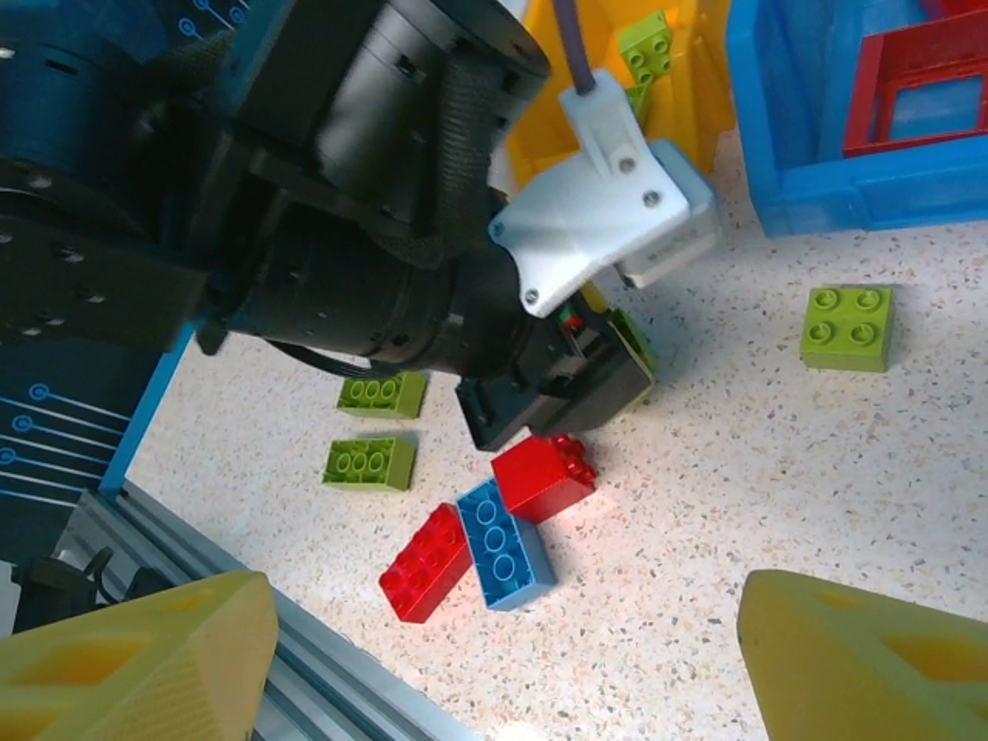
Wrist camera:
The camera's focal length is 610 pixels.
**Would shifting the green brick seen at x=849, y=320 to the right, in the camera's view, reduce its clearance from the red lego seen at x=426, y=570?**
no

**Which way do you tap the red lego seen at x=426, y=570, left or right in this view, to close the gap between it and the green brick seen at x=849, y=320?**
right

